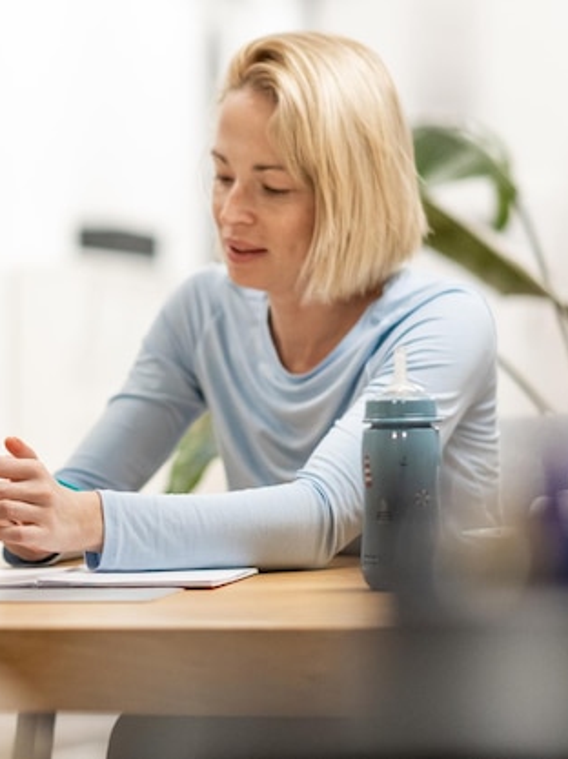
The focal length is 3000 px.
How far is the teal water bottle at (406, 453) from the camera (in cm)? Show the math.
Opposite edges: (394, 356), (391, 586)
Physical size ≈ 17.7 cm
Size in pixels = √((394 - 391)² + (586 - 356)²) = 230 px
Distance = focal length · physical size / size in pixels = 3000 · 17.7 / 230 = 230.9 cm
